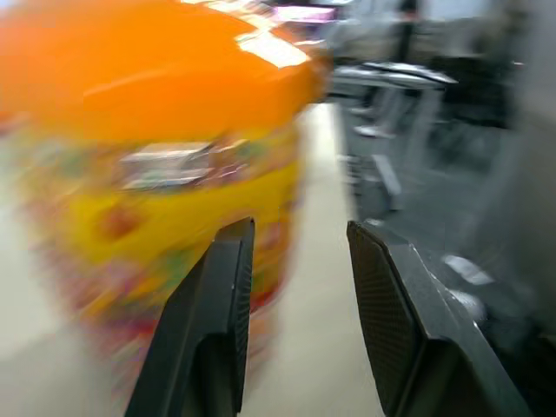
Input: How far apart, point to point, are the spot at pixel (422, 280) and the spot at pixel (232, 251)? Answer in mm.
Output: ~40 mm.
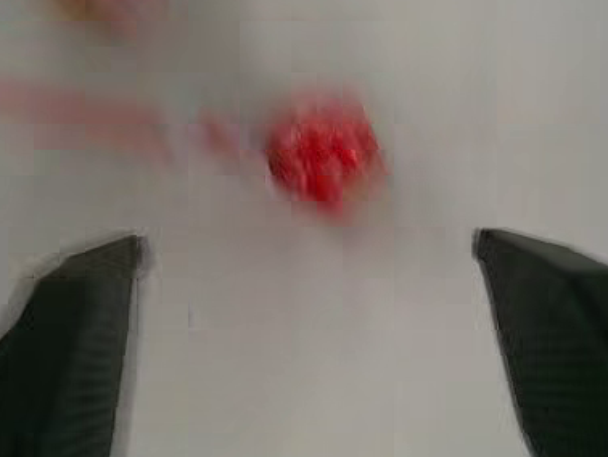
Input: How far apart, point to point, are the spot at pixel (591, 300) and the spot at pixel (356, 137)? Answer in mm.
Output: ~74 mm.
